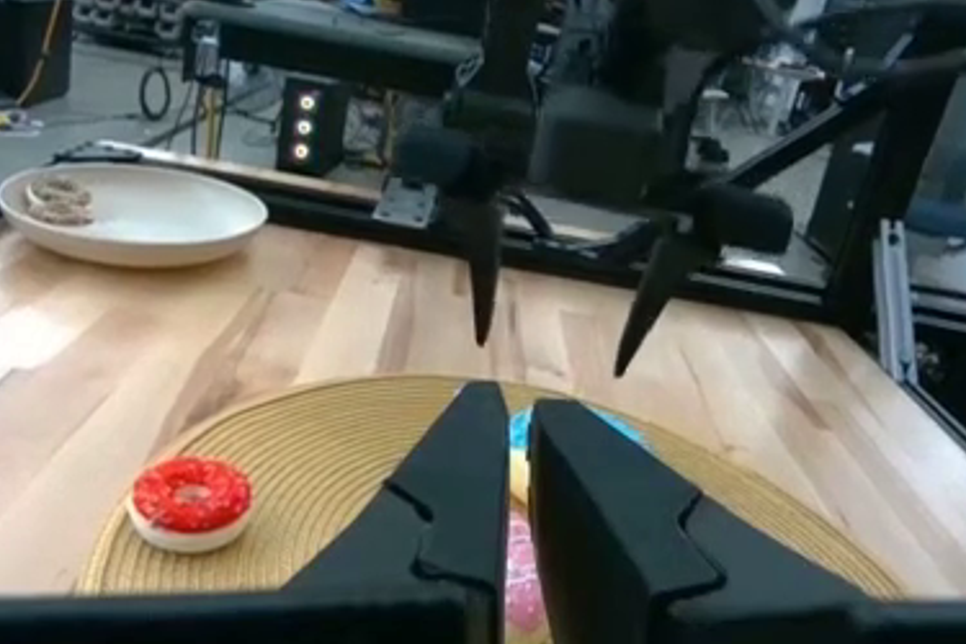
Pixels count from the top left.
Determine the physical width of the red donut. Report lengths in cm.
4.6

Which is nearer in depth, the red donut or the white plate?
red donut

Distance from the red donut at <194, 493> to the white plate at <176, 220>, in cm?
39.3

